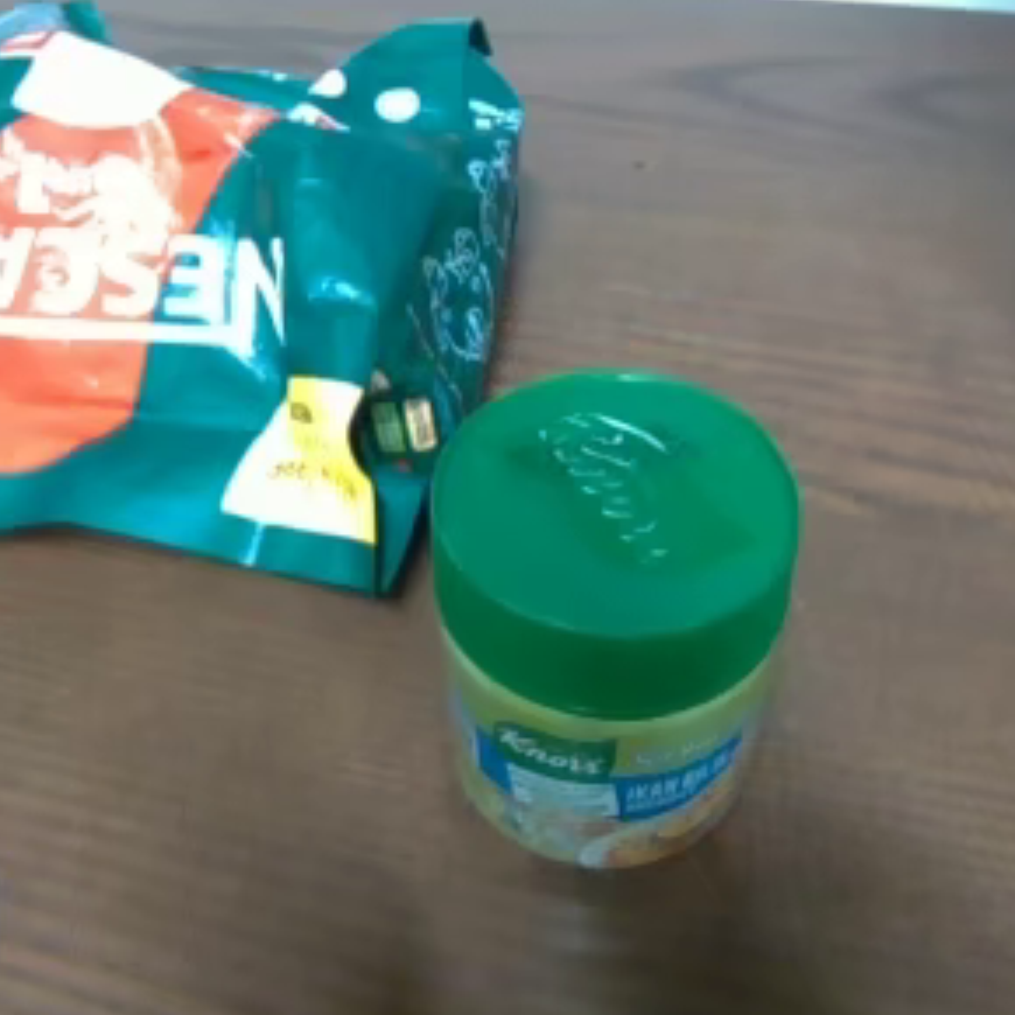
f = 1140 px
<question>Return the name of the smaller real object: the green-lidded jar or the green packet.</question>
<answer>The green-lidded jar.</answer>
<question>For reaching the green-lidded jar, does the green packet go up or down in the picture?</question>
<answer>Down.</answer>
<question>Where is the green packet relative to the green-lidded jar in the image, left or right?</question>
<answer>Left.</answer>
